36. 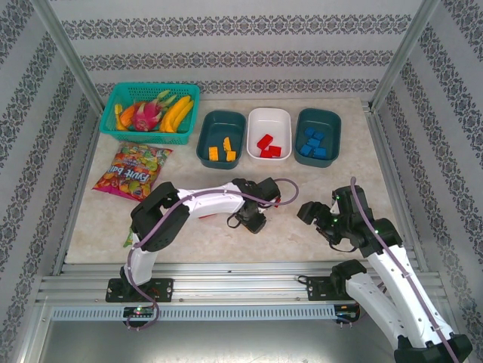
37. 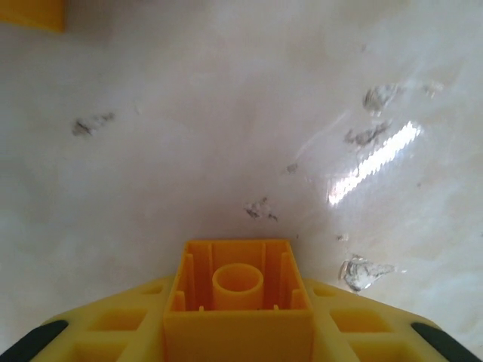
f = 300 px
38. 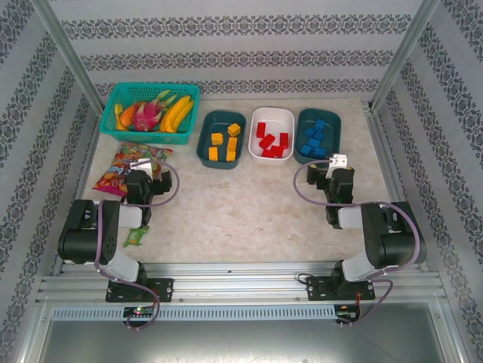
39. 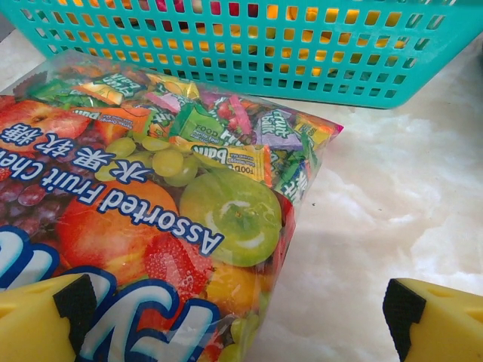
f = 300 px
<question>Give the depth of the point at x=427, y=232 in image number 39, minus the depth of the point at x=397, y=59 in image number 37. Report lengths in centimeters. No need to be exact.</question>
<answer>8 centimetres</answer>
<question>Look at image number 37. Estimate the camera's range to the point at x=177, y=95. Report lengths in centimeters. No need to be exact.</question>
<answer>~8 centimetres</answer>
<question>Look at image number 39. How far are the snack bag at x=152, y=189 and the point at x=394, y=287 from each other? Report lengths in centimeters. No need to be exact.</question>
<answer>~9 centimetres</answer>
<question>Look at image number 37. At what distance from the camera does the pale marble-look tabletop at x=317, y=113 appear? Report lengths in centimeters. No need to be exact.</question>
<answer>~8 centimetres</answer>
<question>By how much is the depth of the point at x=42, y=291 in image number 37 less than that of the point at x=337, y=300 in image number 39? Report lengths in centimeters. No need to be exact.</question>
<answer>4 centimetres</answer>
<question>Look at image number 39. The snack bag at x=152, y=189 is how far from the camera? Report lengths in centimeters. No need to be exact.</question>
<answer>~12 centimetres</answer>
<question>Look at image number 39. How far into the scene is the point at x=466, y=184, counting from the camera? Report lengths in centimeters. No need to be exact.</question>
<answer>~18 centimetres</answer>
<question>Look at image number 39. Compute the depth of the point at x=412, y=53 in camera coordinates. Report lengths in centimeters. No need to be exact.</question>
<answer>~17 centimetres</answer>
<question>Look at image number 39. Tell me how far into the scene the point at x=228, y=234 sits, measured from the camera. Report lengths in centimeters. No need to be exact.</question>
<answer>~11 centimetres</answer>
